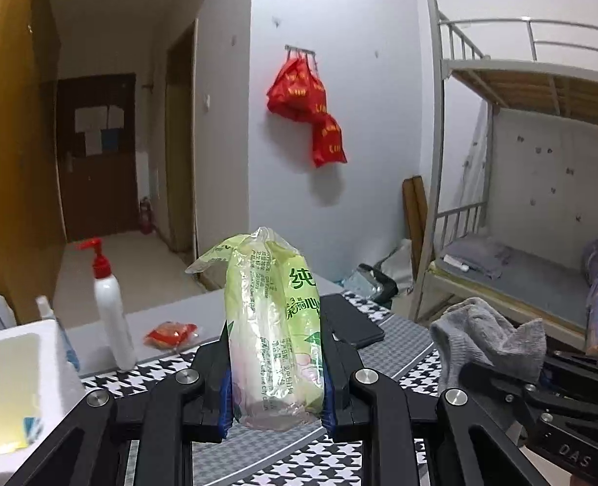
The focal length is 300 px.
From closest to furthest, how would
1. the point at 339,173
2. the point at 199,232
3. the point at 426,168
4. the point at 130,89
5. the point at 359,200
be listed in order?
1. the point at 339,173
2. the point at 359,200
3. the point at 199,232
4. the point at 426,168
5. the point at 130,89

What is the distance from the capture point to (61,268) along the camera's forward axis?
2.28 metres

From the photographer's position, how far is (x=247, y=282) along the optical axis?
10.2 cm

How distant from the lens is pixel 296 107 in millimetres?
1373

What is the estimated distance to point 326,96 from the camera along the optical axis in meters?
1.58

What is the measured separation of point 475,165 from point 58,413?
249.3 cm

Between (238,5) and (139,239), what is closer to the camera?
(238,5)

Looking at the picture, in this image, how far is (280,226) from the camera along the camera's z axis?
5.328 ft

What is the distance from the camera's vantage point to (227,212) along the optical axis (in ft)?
5.57

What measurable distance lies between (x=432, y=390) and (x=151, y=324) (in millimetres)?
484

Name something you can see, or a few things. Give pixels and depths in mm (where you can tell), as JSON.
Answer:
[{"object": "houndstooth tablecloth", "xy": [303, 478], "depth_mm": 244}, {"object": "sock", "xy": [488, 341], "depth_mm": 154}, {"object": "green tissue pack", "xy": [273, 332], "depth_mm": 90}, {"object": "bunk bed", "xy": [533, 278]}]

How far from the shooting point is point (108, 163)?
3.07m

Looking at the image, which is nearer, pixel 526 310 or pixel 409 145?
pixel 526 310

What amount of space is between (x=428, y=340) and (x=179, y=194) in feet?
8.73

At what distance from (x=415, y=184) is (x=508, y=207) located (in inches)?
31.39

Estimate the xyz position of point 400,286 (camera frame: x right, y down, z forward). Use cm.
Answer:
(74.3, 31.2, 208.9)

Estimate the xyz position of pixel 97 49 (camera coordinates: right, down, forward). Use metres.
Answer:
(-2.405, -2.399, 2.478)

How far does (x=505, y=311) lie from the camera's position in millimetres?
1112
